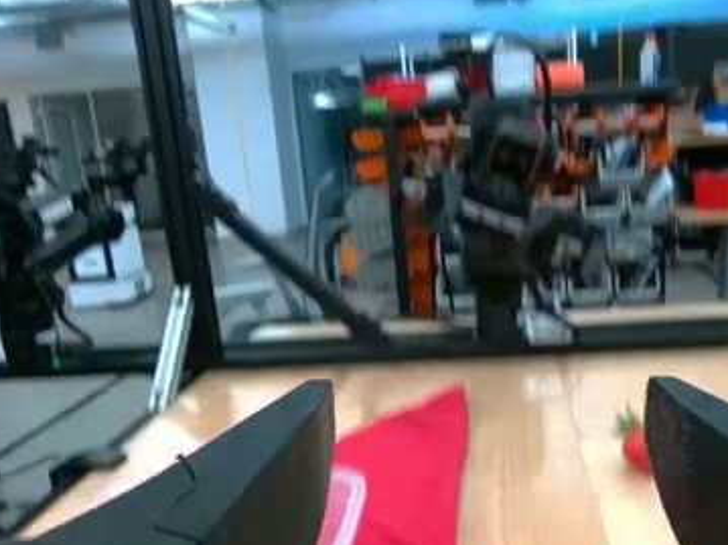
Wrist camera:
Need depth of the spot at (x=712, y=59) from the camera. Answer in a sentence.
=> In camera coordinates, the spot at (x=712, y=59) has a depth of 3.93 meters.
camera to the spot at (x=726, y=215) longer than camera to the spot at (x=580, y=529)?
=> Yes.
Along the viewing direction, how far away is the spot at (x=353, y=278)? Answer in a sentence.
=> Measured from the camera, the spot at (x=353, y=278) is 3.33 meters away.
